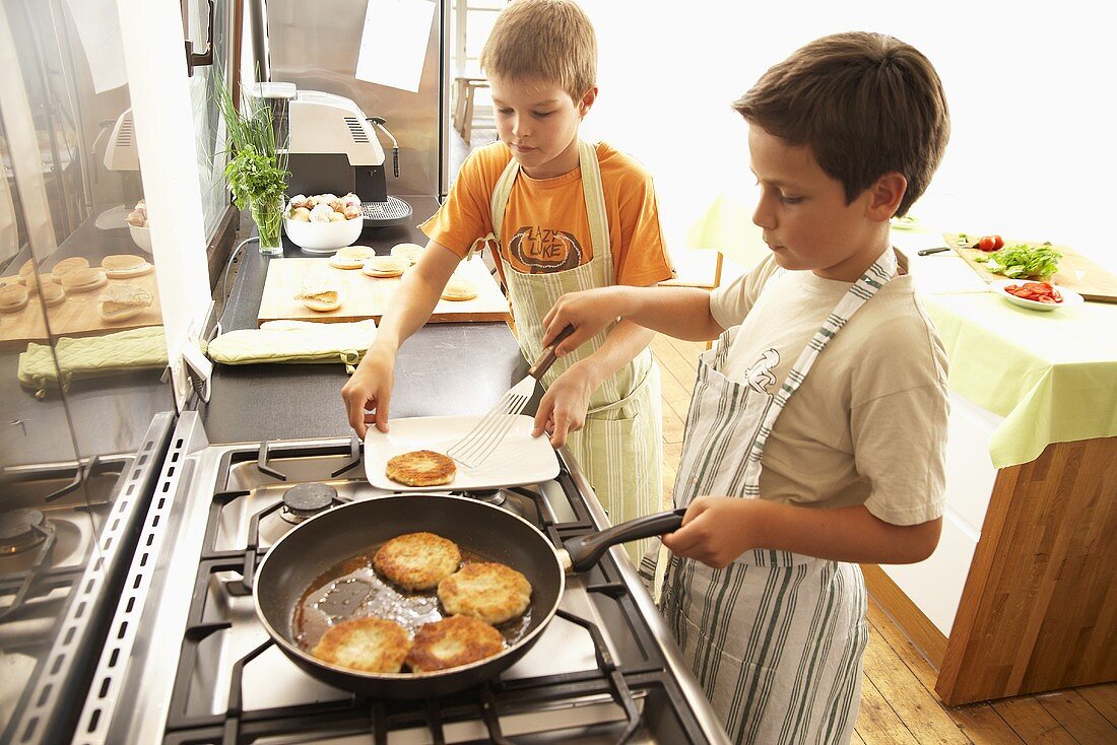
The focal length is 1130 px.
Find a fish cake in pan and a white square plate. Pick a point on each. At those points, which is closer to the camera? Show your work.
Fish cake in pan: at (366, 645), depth ≈ 92.6 cm
White square plate: at (443, 435), depth ≈ 126.1 cm
Compare the depths: 92.6 < 126.1
Closer: fish cake in pan
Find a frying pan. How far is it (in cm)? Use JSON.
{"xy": [440, 521], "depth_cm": 112.7}
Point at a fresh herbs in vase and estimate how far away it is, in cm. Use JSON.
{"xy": [255, 165], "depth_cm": 194.7}
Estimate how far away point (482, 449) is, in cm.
123.6
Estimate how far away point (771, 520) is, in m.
1.014
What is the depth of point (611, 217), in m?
1.441
